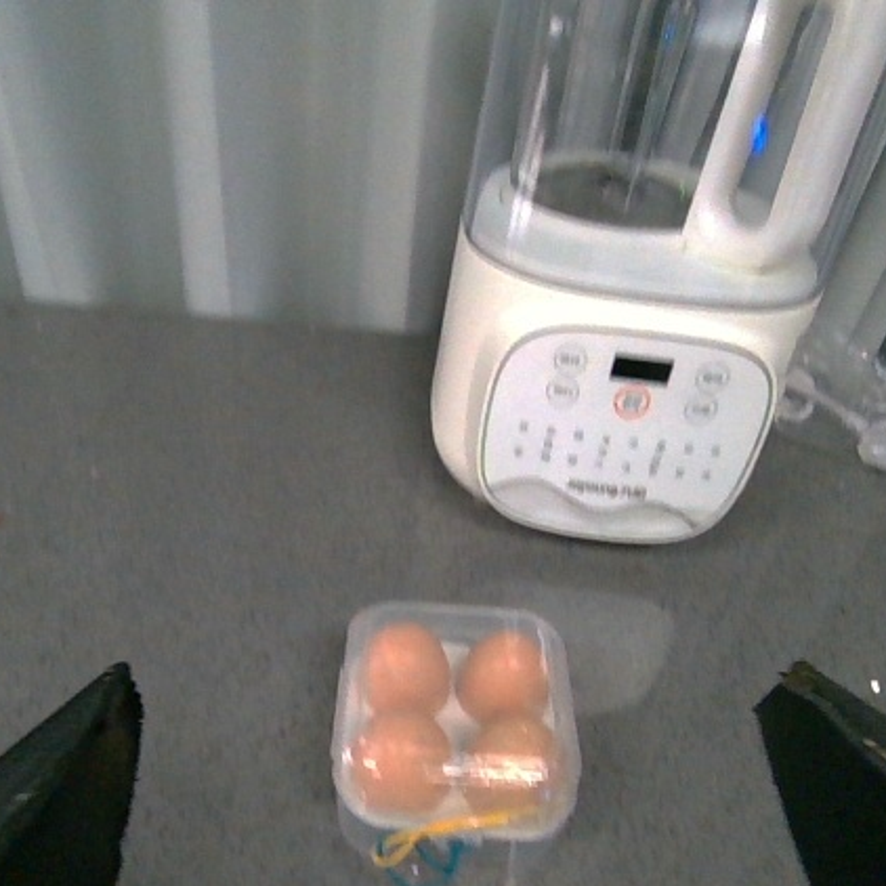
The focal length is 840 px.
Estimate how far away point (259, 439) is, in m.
0.611
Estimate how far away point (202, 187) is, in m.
0.682
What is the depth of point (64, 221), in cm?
70.7
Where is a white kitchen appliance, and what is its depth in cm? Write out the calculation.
Pixel: (559, 376)
Edges: (464, 217), (821, 283)
Size in the image = sqrt((821 - 464)^2 + (283 - 217)^2) = 363 px
Physical size: about 20.2 cm
Distance from the camera = focal length * physical size / size in the image = 840 * 20.2 / 363 = 46.7 cm
